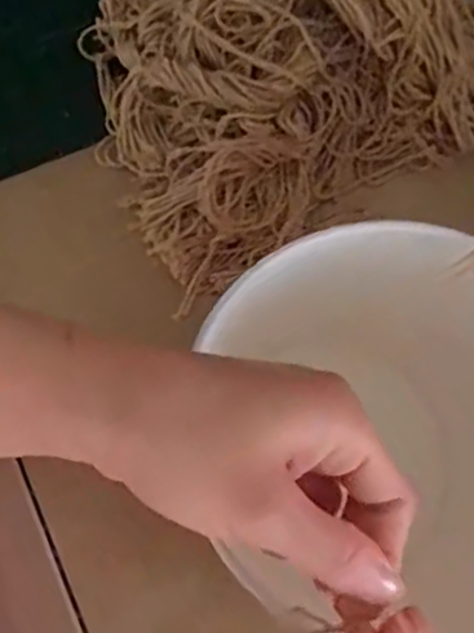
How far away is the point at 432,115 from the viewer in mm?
450

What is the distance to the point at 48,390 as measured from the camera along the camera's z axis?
21.7 centimetres

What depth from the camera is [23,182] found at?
1.424 feet

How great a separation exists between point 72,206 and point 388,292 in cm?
19.6

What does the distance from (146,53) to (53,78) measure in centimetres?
11.8

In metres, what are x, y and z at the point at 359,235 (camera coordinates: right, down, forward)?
(0.048, -0.032, 0.308)

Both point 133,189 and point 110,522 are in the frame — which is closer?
point 110,522

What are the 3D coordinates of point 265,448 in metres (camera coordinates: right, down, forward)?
(0.007, 0.038, 0.215)

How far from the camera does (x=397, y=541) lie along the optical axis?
24.5 cm

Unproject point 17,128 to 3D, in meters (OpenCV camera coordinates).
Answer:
(-0.160, -0.136, 0.527)

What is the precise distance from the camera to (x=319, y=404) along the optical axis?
0.228 m

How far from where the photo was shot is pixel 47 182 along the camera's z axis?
435 millimetres

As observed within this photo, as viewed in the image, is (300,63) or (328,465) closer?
(328,465)

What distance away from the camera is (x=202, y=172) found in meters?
0.413

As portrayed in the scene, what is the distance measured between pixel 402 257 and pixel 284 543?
149 mm

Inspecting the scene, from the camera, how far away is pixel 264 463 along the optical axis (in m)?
0.214

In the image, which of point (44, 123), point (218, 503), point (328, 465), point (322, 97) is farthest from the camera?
point (44, 123)

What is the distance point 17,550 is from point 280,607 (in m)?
0.172

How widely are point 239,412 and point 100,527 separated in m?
0.209

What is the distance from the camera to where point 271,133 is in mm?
405

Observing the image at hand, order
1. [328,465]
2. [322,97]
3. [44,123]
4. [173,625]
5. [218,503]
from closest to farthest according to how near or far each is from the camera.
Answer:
[218,503], [328,465], [173,625], [322,97], [44,123]

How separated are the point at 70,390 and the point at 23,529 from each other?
204 millimetres

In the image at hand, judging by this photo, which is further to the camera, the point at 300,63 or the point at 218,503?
the point at 300,63
